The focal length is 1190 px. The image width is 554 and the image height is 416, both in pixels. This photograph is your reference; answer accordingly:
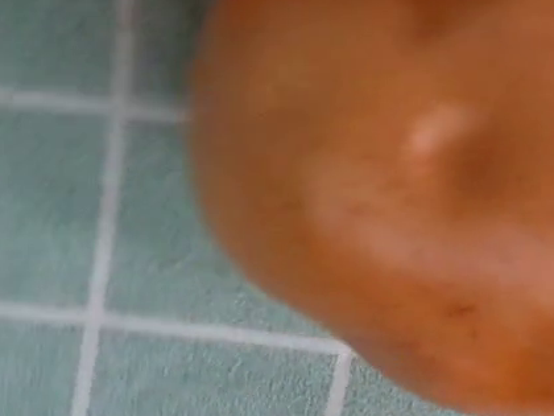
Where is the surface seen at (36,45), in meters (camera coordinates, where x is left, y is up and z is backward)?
(0.039, 0.027, -0.193)

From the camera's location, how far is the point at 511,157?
0.511ft

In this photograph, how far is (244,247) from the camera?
0.560ft

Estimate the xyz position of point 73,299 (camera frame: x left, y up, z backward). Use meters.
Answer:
(0.035, -0.016, -0.204)

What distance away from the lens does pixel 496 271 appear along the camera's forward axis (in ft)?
0.52

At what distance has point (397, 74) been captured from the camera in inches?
6.14

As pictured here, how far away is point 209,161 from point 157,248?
3.9 centimetres

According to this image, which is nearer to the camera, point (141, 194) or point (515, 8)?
point (515, 8)

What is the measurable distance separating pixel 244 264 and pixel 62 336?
0.05 metres

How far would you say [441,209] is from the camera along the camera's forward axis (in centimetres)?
15.7

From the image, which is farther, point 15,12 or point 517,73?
point 15,12

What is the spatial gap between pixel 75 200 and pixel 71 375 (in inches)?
1.26

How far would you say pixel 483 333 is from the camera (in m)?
0.16

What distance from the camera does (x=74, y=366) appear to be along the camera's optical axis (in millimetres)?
207

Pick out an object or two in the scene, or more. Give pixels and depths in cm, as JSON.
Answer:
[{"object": "brown potato", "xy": [487, 164], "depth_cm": 15.6}]

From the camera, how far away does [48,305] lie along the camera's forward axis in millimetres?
204

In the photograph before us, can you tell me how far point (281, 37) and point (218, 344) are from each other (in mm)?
70

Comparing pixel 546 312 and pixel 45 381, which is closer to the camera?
pixel 546 312
